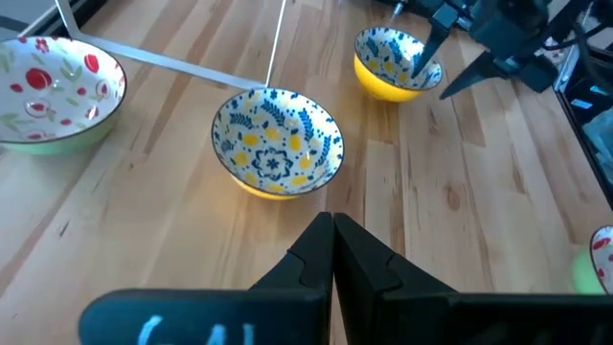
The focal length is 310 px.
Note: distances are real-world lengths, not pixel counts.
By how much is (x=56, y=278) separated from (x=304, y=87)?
317mm

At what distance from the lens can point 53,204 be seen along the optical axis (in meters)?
0.253

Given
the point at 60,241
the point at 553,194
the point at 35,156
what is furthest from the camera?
the point at 553,194

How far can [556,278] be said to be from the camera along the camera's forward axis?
34.0cm

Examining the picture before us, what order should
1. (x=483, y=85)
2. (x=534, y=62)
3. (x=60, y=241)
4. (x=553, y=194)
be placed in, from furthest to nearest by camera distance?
(x=483, y=85) → (x=553, y=194) → (x=534, y=62) → (x=60, y=241)

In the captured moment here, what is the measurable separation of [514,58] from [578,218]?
0.233 metres

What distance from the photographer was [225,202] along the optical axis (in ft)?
0.958

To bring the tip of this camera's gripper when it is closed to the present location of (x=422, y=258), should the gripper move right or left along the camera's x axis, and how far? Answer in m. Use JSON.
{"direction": "right", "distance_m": 0.105}

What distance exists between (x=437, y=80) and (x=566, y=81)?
35.1cm

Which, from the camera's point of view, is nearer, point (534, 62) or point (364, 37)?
point (534, 62)

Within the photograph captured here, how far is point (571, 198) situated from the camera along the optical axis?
1.371ft

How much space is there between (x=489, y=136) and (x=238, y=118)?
1.186 feet

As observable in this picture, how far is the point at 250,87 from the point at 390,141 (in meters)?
0.186

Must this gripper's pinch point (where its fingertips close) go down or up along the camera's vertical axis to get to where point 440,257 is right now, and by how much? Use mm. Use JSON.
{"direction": "down", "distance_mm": 65}

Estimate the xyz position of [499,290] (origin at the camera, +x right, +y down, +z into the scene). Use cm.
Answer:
(19.5, 11.8, 31.4)

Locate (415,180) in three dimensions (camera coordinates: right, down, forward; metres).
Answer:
(0.126, 0.006, 0.366)

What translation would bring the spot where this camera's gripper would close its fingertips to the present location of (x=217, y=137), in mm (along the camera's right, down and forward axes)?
(-89, -52, 160)

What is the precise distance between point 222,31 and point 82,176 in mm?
266

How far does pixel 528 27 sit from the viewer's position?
28.0cm

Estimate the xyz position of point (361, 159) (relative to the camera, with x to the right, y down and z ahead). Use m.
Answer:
(0.062, -0.019, 0.363)

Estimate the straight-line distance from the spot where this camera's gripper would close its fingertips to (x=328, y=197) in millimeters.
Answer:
214

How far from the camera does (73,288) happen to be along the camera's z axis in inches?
8.89

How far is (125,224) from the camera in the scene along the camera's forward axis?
0.259 m

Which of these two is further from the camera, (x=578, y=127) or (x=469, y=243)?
(x=578, y=127)

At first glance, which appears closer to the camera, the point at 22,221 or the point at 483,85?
the point at 22,221

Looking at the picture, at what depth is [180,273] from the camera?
0.818 ft

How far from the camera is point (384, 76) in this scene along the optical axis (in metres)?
0.449
